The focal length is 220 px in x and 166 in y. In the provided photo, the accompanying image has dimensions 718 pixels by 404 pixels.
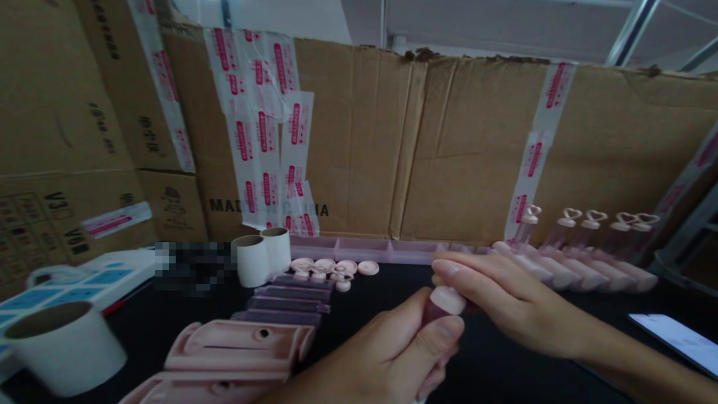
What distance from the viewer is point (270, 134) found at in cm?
38.6

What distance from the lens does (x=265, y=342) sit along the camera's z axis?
10.43 inches

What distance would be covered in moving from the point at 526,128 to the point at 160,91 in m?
0.603

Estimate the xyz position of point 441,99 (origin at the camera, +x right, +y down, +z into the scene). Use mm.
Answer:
(140, -227, 348)

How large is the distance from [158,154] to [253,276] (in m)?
0.321

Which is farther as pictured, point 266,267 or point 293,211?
point 293,211

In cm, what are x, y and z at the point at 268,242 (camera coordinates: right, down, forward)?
(-14.5, 8.7, 36.9)

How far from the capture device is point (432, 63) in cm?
32.5

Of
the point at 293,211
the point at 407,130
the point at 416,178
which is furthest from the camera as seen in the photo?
the point at 293,211

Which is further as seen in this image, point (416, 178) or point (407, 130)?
point (416, 178)

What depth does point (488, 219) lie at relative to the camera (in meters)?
0.433

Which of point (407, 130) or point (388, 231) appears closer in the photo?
point (407, 130)

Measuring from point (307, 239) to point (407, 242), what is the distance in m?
0.220

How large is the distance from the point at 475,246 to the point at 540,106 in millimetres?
370

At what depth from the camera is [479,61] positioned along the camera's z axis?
31.5 centimetres

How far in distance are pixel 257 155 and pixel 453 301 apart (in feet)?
1.356

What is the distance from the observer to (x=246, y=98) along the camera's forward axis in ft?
1.195

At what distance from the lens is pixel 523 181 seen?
0.398 metres

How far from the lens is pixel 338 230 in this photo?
468 millimetres

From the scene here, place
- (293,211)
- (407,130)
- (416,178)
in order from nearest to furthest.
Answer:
(407,130) → (416,178) → (293,211)

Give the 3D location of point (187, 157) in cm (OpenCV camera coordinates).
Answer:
(-29.3, -10.2, 41.0)

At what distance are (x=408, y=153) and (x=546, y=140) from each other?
25.9cm

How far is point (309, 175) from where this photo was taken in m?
0.419
